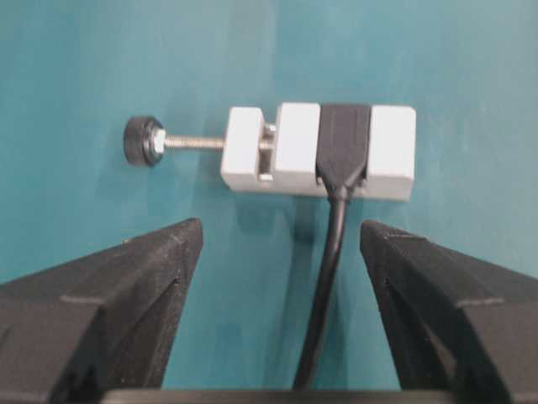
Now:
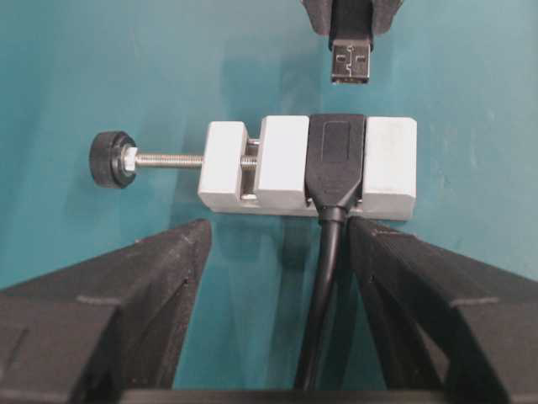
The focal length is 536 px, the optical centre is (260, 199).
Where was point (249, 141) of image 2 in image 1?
[266, 126]
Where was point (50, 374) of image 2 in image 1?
on the gripper
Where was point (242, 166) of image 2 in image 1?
[260, 148]
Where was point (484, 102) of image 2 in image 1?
[479, 94]
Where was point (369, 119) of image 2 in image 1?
[373, 107]
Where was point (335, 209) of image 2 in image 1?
[343, 189]
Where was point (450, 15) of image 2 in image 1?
[451, 13]
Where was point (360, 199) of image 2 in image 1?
[364, 180]
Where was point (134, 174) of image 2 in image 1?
[162, 155]
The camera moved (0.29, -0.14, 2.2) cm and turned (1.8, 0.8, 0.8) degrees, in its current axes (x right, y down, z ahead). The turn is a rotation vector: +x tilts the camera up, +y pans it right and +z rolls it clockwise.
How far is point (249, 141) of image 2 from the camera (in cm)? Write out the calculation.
Match in image 1: (266, 126)
Lens distortion: small
Without the rotation = (266, 126) rotated by (-1.8, -0.8, -0.8) degrees = (258, 143)
Shift in x = 258 - 249 = 9 px, too small to triangulate
Estimated depth ≈ 18.2 cm
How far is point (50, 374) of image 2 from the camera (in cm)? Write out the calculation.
Match in image 1: it moves with the camera, so can't triangulate
Estimated depth ≈ 8.9 cm
